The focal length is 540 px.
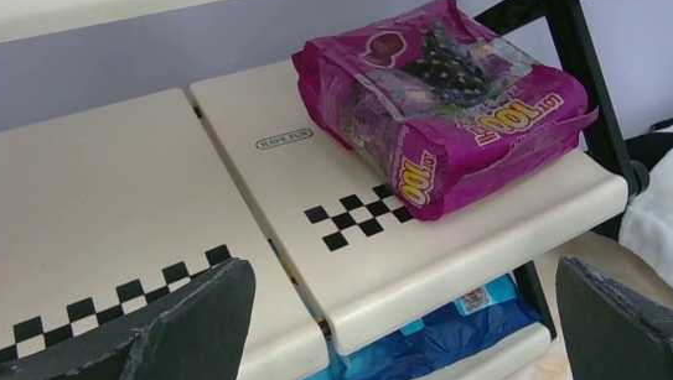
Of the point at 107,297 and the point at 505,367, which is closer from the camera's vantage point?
the point at 107,297

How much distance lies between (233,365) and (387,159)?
204 mm

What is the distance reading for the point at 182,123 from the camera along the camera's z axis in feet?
1.304

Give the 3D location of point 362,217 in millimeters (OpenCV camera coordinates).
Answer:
(17, 17, 331)

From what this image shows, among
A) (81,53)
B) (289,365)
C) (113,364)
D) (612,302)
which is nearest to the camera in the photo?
(113,364)

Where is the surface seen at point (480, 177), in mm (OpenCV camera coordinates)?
(83, -7, 300)

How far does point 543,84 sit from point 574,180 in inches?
2.74

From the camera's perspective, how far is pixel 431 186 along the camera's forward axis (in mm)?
309

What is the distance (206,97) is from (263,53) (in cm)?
14.3

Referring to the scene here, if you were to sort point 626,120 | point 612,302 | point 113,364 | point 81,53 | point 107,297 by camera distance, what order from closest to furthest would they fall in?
1. point 113,364
2. point 612,302
3. point 107,297
4. point 81,53
5. point 626,120

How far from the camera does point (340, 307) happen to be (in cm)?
28.4

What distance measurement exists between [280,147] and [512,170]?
0.158m

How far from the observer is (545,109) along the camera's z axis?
0.317m

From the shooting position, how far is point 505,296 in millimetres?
502

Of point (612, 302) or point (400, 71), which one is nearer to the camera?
point (612, 302)

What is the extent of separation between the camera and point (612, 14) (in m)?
0.554

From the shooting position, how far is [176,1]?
5.07 inches

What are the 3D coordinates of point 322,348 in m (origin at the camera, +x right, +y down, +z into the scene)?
(-0.006, 0.081, 0.275)

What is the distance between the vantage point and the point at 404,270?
300 millimetres

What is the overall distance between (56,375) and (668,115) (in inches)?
30.11

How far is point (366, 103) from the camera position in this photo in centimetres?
32.6

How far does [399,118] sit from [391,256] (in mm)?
80

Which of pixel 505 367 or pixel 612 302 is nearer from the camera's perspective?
pixel 612 302
